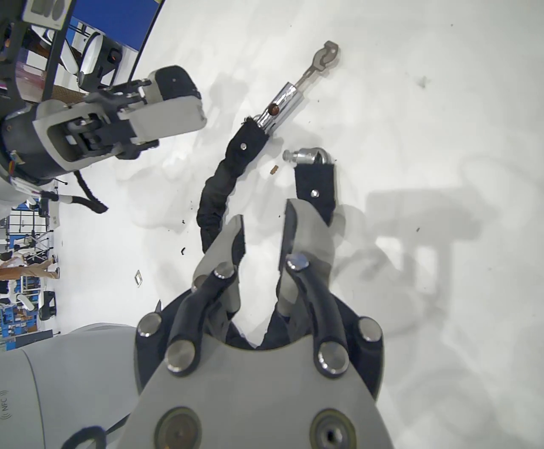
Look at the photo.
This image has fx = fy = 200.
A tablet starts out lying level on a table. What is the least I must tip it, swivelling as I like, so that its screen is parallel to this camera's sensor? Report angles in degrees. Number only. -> 33
